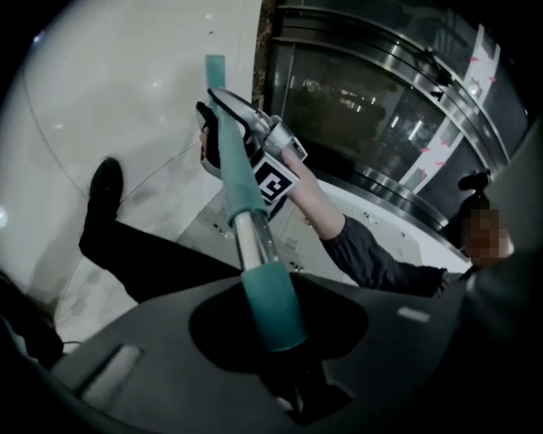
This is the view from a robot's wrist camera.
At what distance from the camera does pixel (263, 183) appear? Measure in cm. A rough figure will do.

Approximately 17 cm.

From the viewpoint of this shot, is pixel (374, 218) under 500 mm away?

No.

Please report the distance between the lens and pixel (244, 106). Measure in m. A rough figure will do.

Approximately 0.15 m.

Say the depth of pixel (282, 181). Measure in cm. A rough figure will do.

Approximately 17 cm.

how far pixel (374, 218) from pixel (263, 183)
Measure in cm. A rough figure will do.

Approximately 105 cm.

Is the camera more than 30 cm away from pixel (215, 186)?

Yes.

